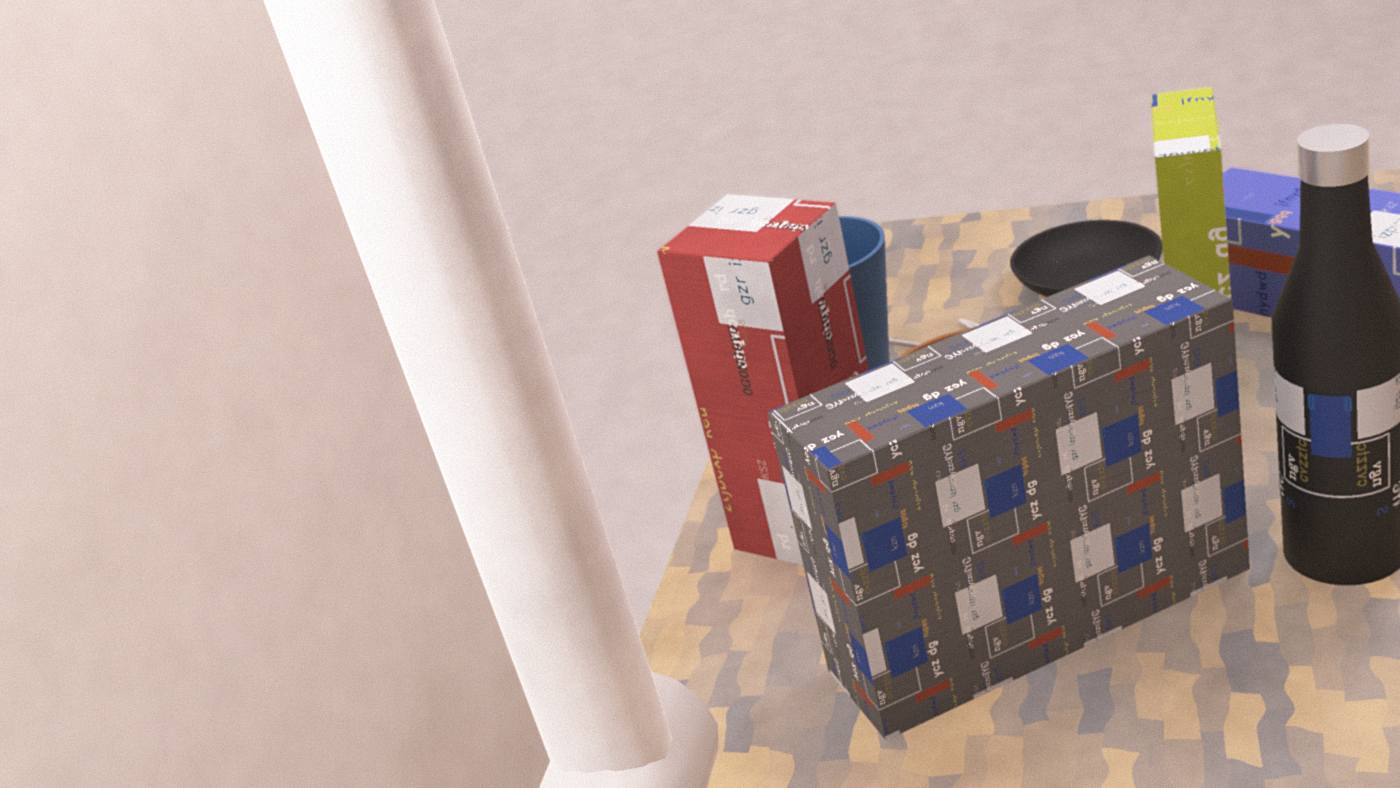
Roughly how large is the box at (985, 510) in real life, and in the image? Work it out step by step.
True size ≈ 22.7 cm
Endpoints: (808, 583), (1239, 406)
Size in the image = √((1239 − 808)² + (583 − 406)²) = 466 px
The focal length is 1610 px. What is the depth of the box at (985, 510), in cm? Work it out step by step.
Depth = focal length × true size / size in the image = 1610 × 22.7 / 466 = 78.4 cm
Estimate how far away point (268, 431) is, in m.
1.058
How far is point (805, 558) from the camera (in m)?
0.800
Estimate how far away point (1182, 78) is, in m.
3.647
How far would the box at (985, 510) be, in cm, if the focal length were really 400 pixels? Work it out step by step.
Depth = focal length × true size / size in the image = 400 × 22.7 / 466 = 19.5 cm
